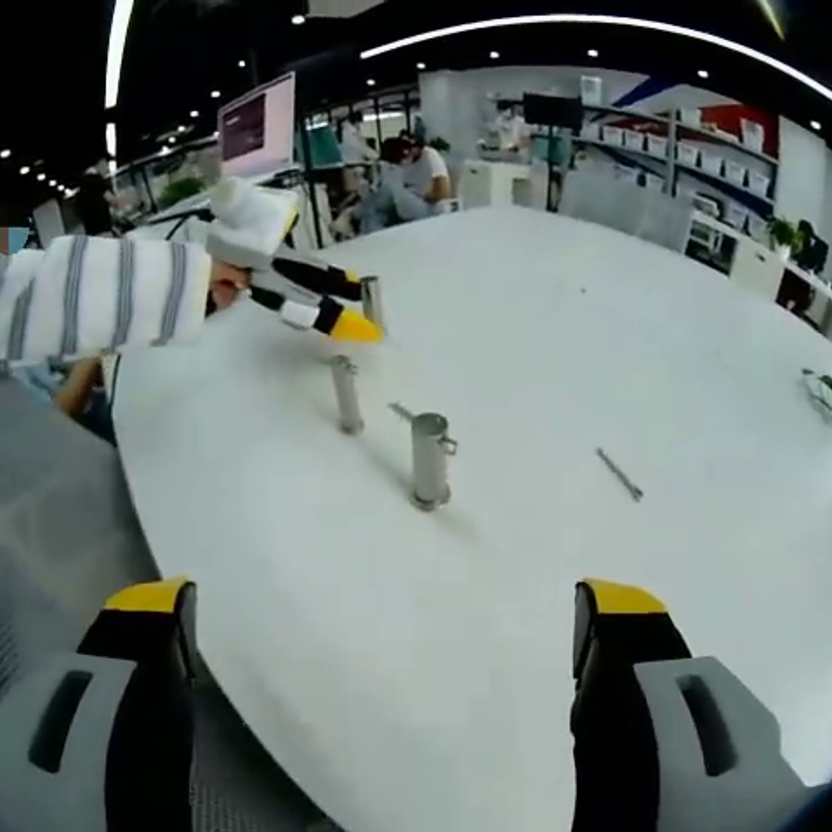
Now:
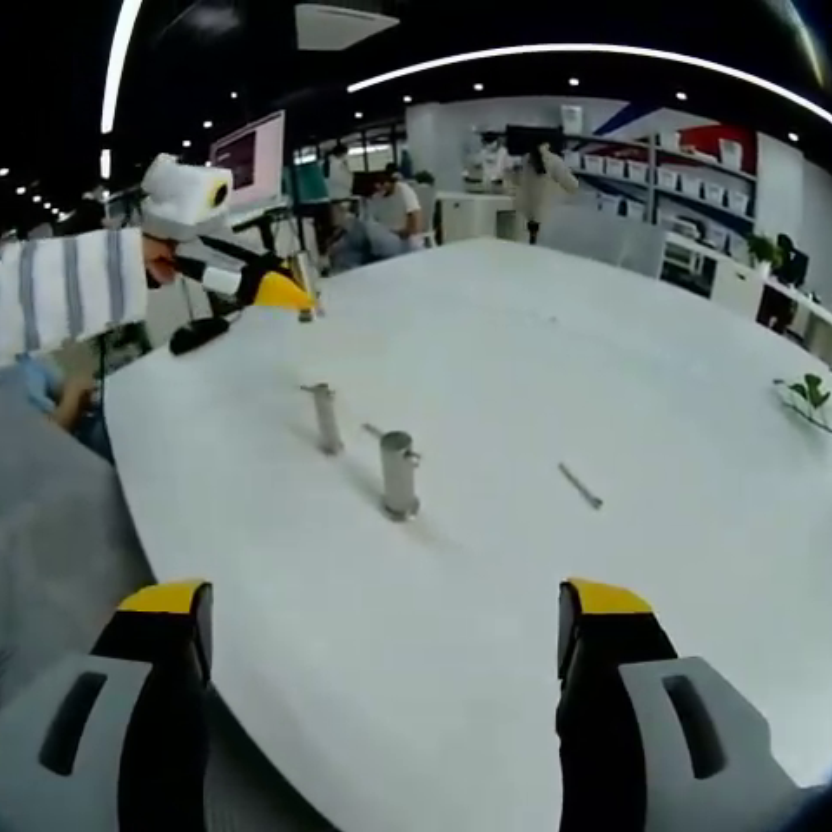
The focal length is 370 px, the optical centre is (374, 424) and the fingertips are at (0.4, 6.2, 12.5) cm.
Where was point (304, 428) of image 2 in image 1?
[323, 404]
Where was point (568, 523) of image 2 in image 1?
[606, 515]
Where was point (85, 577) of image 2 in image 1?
[83, 568]
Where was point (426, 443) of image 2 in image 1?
[459, 428]
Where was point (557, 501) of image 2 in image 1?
[594, 491]
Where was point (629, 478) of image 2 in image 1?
[665, 468]
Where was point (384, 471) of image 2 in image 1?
[414, 457]
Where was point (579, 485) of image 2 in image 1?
[619, 473]
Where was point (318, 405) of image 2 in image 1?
[337, 379]
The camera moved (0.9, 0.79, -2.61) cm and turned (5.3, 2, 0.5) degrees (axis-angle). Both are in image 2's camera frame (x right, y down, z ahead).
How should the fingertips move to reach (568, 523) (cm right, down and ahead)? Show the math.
Same point in image 1: (606, 515)
Lens distortion: too large to triangulate
Depth ≈ 22.8 cm
Right of the camera ≈ 13.7 cm
Down from the camera ≈ 7.0 cm
Offset = (right, down, depth) - fingertips = (13.7, 7.0, 22.8) - (0.4, 6.2, 12.5) = (13.3, 0.8, 10.3) cm
Would the fingertips close on that exact spot? no
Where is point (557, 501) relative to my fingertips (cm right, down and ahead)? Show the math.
Same point in image 1: (594, 491)
Lens distortion: too large to triangulate
Depth ≈ 24.5 cm
Right of the camera ≈ 13.5 cm
Down from the camera ≈ 5.7 cm
Offset = (right, down, depth) - fingertips = (13.5, 5.7, 24.5) - (0.4, 6.2, 12.5) = (13.1, -0.5, 12.0) cm
Would the fingertips close on that exact spot? no
